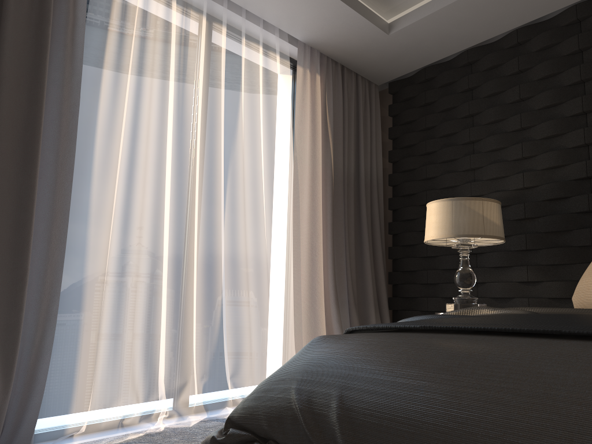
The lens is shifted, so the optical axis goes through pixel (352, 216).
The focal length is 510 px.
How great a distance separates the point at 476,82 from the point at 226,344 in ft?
8.01

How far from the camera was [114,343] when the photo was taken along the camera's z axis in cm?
247

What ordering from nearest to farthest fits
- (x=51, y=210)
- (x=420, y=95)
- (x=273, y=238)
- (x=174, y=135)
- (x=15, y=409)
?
1. (x=15, y=409)
2. (x=51, y=210)
3. (x=174, y=135)
4. (x=273, y=238)
5. (x=420, y=95)

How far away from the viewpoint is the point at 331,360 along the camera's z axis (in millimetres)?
1261

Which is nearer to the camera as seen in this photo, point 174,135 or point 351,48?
point 174,135

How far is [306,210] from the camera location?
3.56 meters

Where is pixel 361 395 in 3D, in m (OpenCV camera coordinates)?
(0.02, 0.38, 1.09)

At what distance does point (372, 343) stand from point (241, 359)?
6.45 feet

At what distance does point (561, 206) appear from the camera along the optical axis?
10.1ft

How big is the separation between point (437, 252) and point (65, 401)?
8.08ft

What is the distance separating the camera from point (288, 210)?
11.4 ft

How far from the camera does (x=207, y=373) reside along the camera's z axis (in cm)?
286

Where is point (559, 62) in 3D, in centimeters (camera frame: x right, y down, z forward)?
(130, -97, 318)

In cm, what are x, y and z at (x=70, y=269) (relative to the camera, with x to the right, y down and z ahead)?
(-129, 24, 233)

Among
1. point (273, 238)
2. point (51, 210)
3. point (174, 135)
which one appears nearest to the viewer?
point (51, 210)

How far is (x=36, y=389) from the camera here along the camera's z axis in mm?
2077

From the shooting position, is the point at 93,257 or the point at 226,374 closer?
the point at 93,257

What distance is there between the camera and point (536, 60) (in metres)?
3.32

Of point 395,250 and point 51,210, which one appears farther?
point 395,250

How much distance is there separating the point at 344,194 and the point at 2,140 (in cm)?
225

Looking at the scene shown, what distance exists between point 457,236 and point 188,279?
57.9 inches

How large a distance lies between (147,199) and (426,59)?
2.35 m

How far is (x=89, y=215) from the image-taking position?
241cm
